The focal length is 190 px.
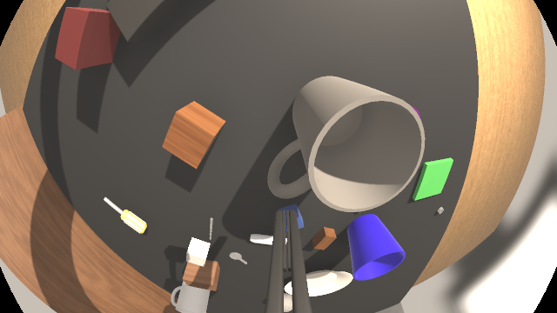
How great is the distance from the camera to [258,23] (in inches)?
5.45

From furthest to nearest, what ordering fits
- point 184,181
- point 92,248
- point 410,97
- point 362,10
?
point 92,248 → point 184,181 → point 410,97 → point 362,10

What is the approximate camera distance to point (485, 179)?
3.894 feet

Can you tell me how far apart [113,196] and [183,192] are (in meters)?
0.172

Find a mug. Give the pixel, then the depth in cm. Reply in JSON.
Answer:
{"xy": [352, 146], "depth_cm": 17.7}

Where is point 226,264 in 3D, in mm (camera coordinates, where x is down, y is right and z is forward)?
(220, -105, 324)

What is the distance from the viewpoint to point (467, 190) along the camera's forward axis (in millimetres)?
1235

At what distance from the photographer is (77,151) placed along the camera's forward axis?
0.634 ft

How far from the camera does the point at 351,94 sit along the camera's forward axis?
8.8 centimetres

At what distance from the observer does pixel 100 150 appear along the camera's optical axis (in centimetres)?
19.5

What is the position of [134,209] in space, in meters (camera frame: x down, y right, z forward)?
(0.093, -0.255, 0.251)

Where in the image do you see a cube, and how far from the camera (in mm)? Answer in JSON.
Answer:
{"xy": [192, 133], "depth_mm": 147}

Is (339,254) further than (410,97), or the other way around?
(339,254)

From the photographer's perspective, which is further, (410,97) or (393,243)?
(393,243)

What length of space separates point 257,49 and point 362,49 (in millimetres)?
102

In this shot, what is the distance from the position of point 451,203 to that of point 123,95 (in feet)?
1.951

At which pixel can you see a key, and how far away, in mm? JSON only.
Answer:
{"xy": [237, 256], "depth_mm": 302}

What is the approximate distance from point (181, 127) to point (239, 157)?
0.255 feet

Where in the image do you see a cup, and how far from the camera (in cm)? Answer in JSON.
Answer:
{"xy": [372, 247], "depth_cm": 20.0}

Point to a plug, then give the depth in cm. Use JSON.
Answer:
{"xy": [262, 239], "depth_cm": 26.1}

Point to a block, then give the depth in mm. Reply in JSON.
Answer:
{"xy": [324, 238], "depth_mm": 253}

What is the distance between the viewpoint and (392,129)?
0.408 ft

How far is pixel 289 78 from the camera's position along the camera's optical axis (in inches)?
6.49
